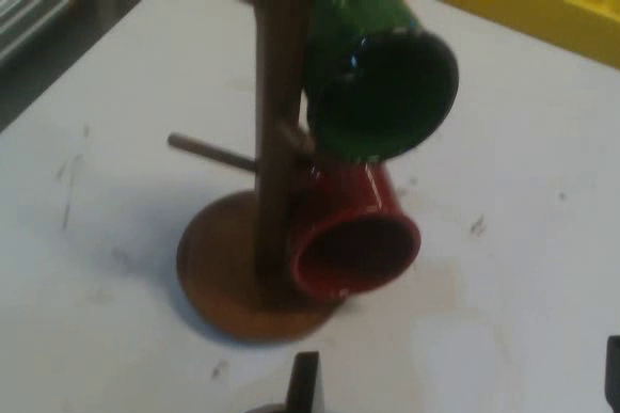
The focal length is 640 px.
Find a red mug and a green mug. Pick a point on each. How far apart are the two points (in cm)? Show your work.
Red mug: pixel (354, 240), depth ≈ 51.5 cm
Green mug: pixel (380, 77), depth ≈ 38.0 cm
Difference across the image ≈ 9.4 cm
Depth difference = 51.5 - 38.0 = 13.5 cm
Distance = √(difference across the image² + depth difference²) = √(9.4² + 13.5²) = 16.5 cm
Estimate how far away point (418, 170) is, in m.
0.642
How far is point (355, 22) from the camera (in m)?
0.325
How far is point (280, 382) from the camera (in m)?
0.500
